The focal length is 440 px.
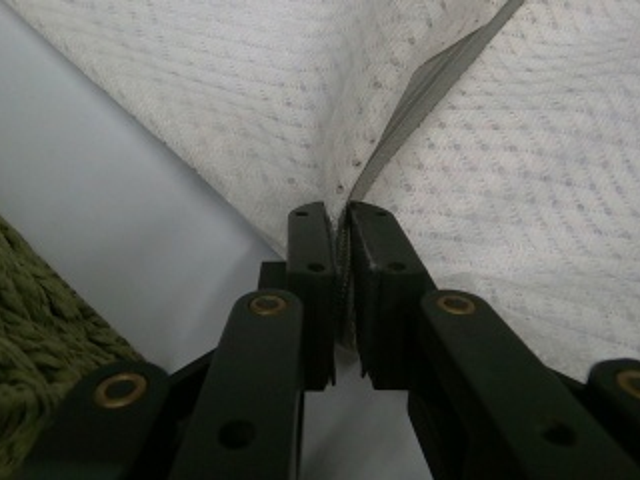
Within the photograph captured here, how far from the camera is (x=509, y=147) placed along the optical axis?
0.117 m

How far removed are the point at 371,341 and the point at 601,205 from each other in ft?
0.255

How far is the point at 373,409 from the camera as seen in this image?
0.109 meters

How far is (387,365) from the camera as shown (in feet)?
0.266

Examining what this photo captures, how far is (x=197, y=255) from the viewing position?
4.64 inches

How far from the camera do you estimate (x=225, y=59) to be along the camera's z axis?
12.7 cm

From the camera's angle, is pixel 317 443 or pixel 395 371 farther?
pixel 317 443

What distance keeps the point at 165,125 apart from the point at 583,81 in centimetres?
12.1

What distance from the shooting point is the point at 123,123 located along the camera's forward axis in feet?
0.419

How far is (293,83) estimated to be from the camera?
125mm

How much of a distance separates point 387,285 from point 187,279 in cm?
6.2

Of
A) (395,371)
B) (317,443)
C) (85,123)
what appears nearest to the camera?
(395,371)

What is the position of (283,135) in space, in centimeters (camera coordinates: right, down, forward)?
(-1.0, -2.9, 12.1)

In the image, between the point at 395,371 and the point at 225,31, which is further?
the point at 225,31

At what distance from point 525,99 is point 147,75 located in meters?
0.112

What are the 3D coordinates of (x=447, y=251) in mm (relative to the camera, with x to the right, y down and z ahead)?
(32, 3, 112)

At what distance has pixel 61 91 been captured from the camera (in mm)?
130

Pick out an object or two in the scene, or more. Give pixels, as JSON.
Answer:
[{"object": "mesh", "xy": [563, 181]}, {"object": "grey zipper tape", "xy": [429, 91]}]
